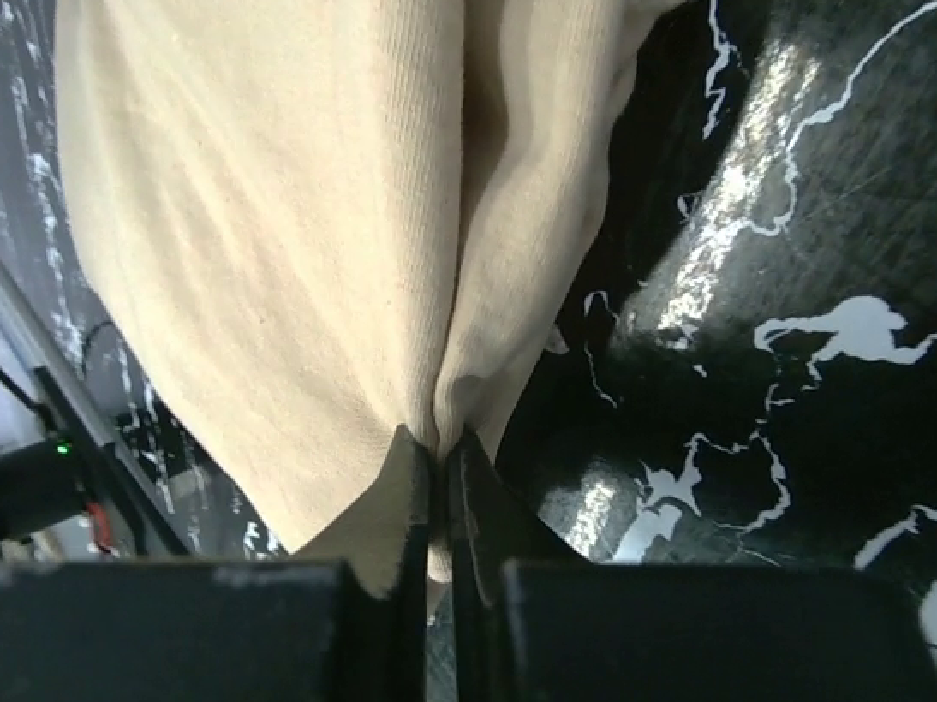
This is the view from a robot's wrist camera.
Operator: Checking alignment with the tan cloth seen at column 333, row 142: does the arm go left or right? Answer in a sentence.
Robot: Measured against the claw, the tan cloth lies left.
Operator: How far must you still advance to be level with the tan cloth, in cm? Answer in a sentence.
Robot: Along the gripper's pointing direction, the tan cloth lies ahead of the fingertips by 3.9 centimetres.
